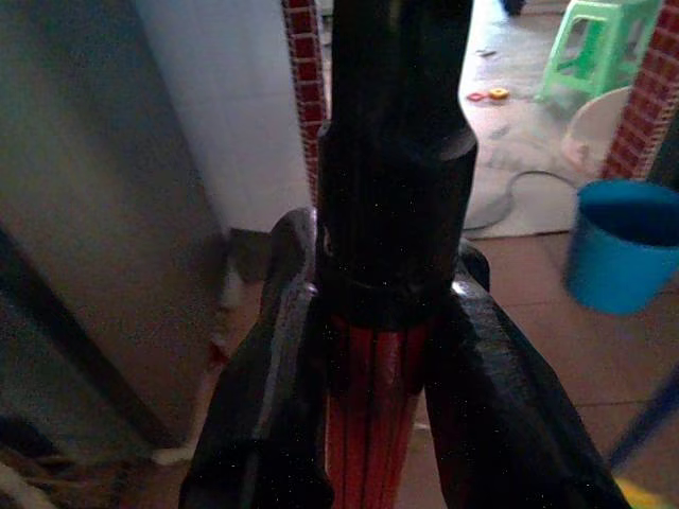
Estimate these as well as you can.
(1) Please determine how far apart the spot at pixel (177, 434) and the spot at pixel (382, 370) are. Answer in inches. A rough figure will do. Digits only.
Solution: 33
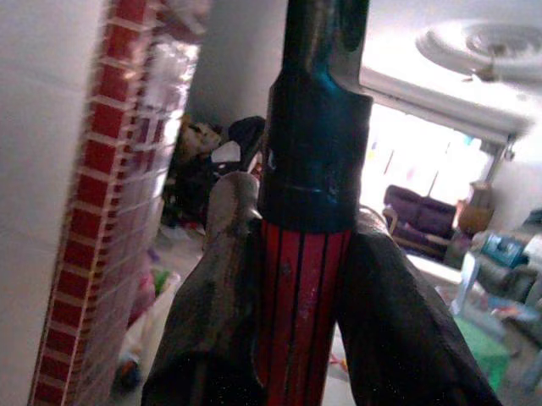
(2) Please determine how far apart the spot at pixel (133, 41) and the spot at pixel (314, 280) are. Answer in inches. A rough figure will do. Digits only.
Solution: 17
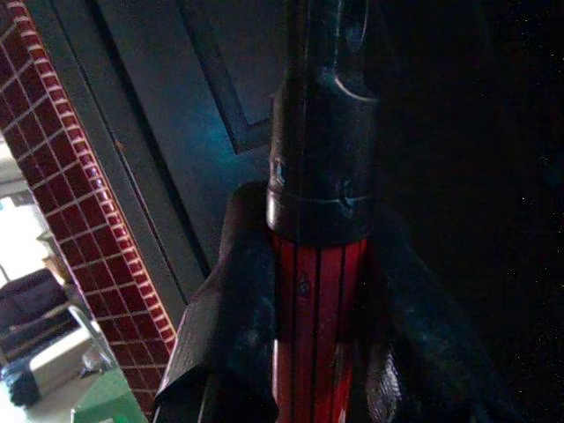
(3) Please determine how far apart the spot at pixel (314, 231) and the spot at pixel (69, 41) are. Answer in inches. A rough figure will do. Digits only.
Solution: 23
